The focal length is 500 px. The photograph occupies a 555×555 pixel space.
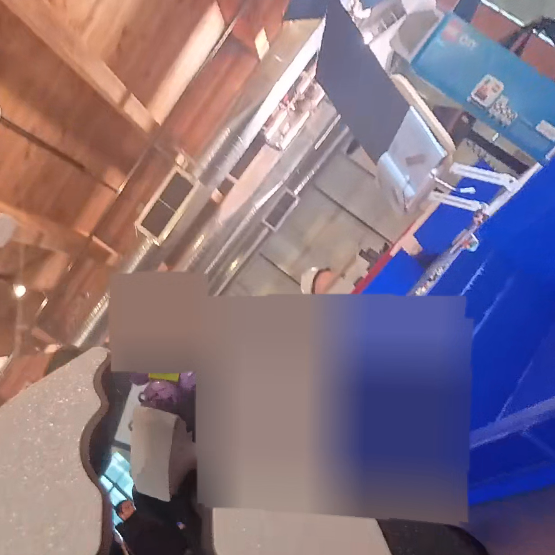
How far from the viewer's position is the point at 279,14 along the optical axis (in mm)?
5419

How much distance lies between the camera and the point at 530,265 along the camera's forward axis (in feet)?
1.773

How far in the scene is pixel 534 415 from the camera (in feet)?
0.860

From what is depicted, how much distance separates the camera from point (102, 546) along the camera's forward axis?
0.063 m

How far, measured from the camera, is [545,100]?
80.6 cm

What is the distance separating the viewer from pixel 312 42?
5171 millimetres

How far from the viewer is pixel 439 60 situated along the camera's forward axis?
32.80 inches

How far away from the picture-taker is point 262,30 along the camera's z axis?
5280mm

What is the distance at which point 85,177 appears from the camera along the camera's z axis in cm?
466.4
